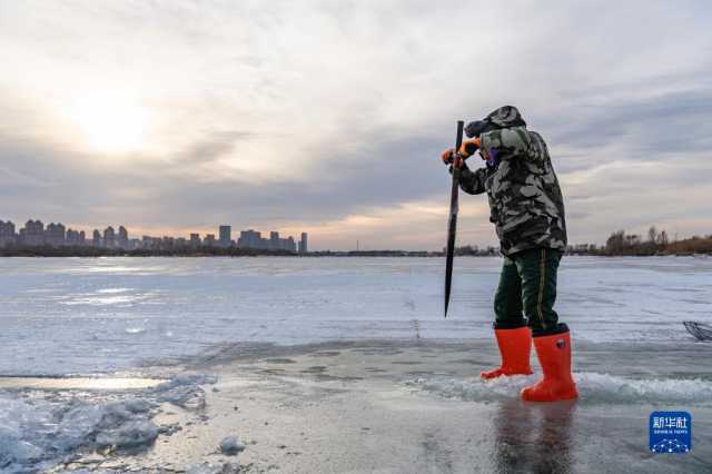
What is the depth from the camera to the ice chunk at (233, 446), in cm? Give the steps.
Edges: (219, 445), (245, 446)
Physical size across the view ~ 11.3 cm
Size in the image = sqrt((245 - 219)**2 + (446 - 445)**2) = 26 px
Focal length ~ 570 px
Distance from the camera = focal length * physical size / size in the image = 570 * 11.3 / 26 = 247.7 cm
